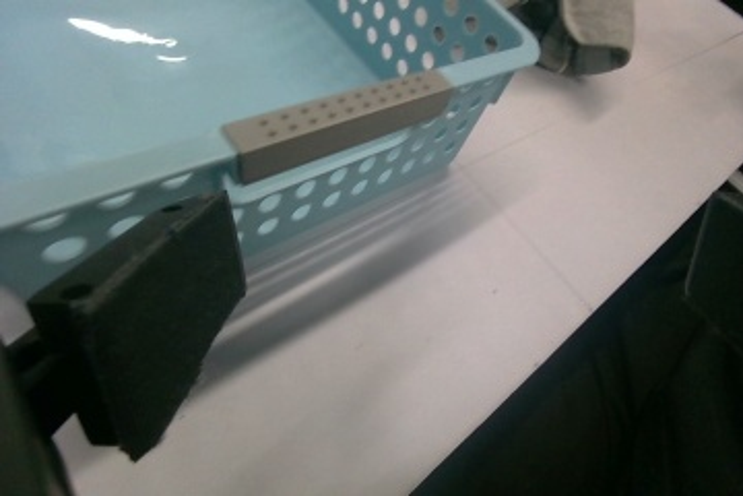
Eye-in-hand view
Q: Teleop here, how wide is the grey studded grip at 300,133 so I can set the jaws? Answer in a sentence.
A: Side to side, the width of the grey studded grip at 300,133 is about 1.5 cm.
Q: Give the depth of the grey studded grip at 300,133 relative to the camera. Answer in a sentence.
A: The estimated depth of the grey studded grip at 300,133 from the camera is 12.2 cm.
